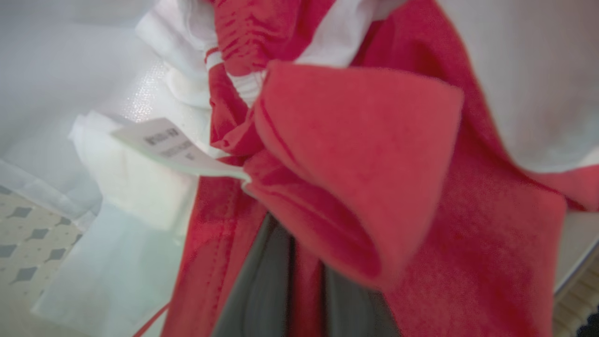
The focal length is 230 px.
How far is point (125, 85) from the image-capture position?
0.382 feet

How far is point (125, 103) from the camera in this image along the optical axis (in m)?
0.12

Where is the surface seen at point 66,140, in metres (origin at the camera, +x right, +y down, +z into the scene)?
(-0.114, -0.010, 0.106)

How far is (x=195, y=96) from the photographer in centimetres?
13.3

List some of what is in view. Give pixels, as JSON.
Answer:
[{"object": "white liner sheet", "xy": [131, 187]}, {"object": "small white label", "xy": [164, 145]}]

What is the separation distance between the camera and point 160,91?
128mm

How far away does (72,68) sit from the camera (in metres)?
0.10

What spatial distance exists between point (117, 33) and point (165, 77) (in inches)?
1.16

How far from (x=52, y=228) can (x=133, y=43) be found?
0.10 meters

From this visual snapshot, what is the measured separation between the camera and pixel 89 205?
4.89 inches

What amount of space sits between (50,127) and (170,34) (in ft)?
0.23

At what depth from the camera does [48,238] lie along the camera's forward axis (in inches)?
4.01

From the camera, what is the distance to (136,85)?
0.12 meters

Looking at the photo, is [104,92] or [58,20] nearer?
[58,20]

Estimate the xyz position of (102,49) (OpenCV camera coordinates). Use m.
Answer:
(-0.093, -0.052, 0.102)

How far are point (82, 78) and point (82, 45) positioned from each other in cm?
1.5
